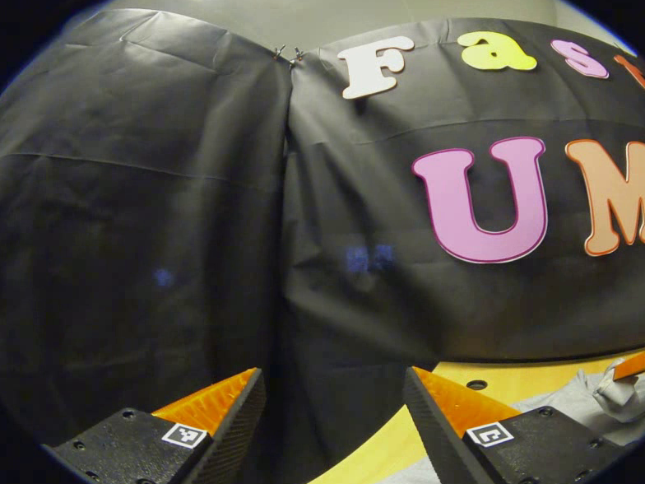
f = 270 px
the spot at pixel <438, 283> vs the spot at pixel <147, 164> nearer camera	the spot at pixel <147, 164>
measured depth of the spot at pixel <534, 150>	417mm
direct distance the spot at pixel <359, 192>–the spot at pixel <214, 199>	361mm
estimated depth of the spot at pixel <279, 257>	690mm
farther one between the spot at pixel <214, 199> and the spot at pixel <359, 192>	the spot at pixel <359, 192>
the spot at pixel <404, 283> depth (from camera)	632mm
spatial distance the spot at pixel <279, 257> to the spot at pixel <147, 164>	423mm
